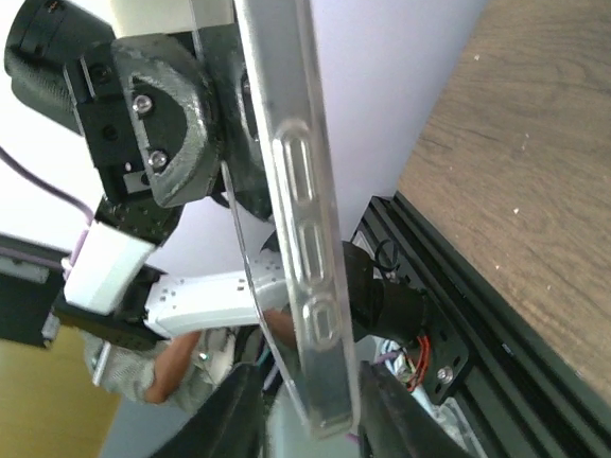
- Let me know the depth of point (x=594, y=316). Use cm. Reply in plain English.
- Point (x=594, y=316) has a depth from the camera of 27.9 cm.
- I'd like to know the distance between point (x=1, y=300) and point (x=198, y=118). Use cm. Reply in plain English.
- The vector from point (x=1, y=300) to point (x=198, y=118) has a length of 89.8 cm.
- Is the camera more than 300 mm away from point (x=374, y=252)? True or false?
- True
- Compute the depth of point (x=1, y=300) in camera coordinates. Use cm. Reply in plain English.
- In camera coordinates, point (x=1, y=300) has a depth of 79.3 cm.
